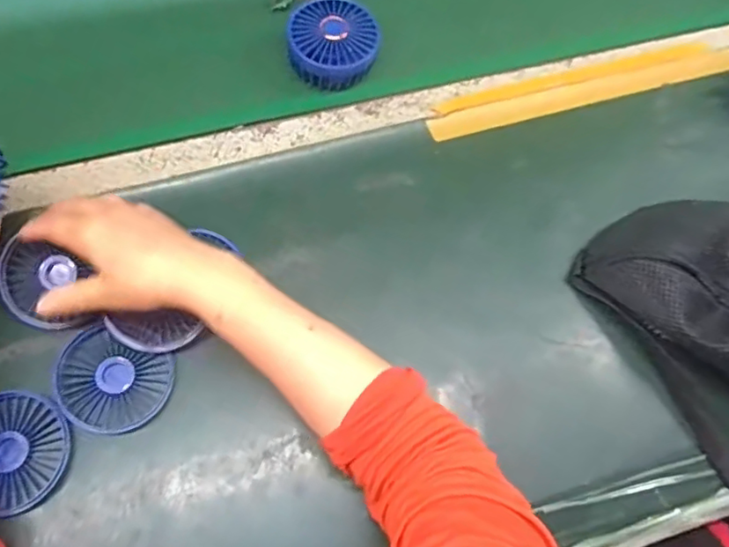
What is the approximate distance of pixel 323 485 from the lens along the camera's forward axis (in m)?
0.45

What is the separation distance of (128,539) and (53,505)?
0.06 meters

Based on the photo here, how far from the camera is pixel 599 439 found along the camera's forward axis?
486 mm

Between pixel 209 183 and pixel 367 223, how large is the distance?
0.473 feet

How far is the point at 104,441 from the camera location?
0.43 metres

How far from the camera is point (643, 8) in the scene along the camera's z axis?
662 mm

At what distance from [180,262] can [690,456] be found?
419 mm

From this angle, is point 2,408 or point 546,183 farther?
point 546,183

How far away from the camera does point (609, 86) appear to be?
0.61 metres

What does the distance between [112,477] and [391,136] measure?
1.244 feet

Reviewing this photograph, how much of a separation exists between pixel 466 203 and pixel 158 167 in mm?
283

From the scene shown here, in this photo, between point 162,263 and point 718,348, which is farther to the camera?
point 718,348

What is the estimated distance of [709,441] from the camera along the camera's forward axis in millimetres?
497

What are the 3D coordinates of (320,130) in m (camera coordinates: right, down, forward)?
(-0.044, -0.135, 0.557)

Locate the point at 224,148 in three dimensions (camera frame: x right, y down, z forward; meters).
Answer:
(-0.132, -0.116, 0.538)

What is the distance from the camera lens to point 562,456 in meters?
0.48

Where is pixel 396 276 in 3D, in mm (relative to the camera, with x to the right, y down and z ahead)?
(27, 2, 533)

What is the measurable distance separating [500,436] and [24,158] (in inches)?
20.88

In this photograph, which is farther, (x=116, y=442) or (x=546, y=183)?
(x=546, y=183)

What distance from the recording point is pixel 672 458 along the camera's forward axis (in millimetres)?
477

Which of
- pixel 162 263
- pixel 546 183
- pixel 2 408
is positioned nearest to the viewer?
pixel 162 263

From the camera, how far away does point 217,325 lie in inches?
15.45

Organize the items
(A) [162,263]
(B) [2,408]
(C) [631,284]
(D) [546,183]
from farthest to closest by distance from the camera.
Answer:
1. (D) [546,183]
2. (C) [631,284]
3. (B) [2,408]
4. (A) [162,263]
